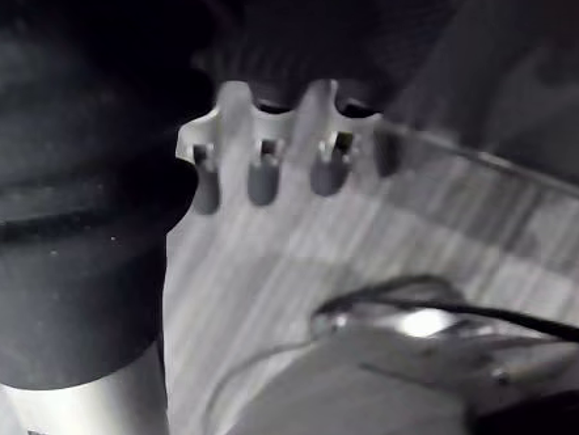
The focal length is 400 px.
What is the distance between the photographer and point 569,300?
54.6 cm

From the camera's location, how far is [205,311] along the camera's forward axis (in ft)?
1.876

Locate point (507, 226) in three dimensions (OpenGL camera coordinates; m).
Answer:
(0.283, -0.013, -0.564)

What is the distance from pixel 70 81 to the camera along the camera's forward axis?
0.049 m

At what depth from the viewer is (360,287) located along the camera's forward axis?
55.6cm

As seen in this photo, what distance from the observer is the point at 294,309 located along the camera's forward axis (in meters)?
0.553

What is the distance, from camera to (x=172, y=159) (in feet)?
0.218

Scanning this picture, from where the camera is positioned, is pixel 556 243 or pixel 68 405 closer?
pixel 68 405

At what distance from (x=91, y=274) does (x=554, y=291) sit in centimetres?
61.9

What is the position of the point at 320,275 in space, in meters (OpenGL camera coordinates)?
(0.042, -0.083, -0.563)

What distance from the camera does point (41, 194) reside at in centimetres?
5.2

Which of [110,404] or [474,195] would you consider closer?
[110,404]

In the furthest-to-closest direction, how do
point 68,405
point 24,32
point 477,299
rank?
point 477,299
point 68,405
point 24,32

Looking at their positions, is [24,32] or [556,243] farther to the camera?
[556,243]

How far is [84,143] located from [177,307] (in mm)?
570

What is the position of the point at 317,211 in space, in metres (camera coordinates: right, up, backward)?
(0.039, 0.008, -0.584)

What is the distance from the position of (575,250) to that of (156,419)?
0.615 metres

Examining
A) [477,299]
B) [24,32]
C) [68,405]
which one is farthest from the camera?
[477,299]

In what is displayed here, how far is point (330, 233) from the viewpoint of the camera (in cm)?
57.4

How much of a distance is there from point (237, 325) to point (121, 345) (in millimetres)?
512

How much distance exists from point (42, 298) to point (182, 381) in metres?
0.567

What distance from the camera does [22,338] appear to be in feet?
0.198

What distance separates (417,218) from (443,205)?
3.8cm
